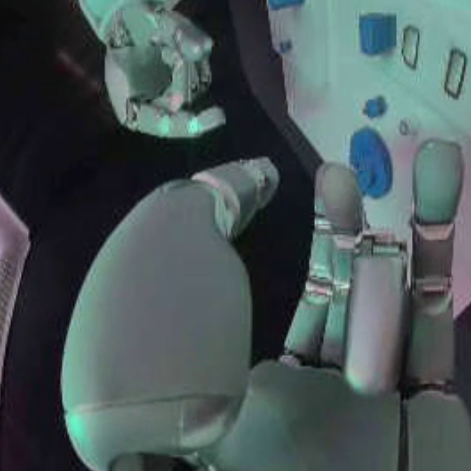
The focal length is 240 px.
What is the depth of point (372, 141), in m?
0.21
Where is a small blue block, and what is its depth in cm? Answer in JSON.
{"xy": [375, 29], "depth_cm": 12.8}
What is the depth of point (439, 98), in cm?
12.4
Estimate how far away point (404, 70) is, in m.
0.14
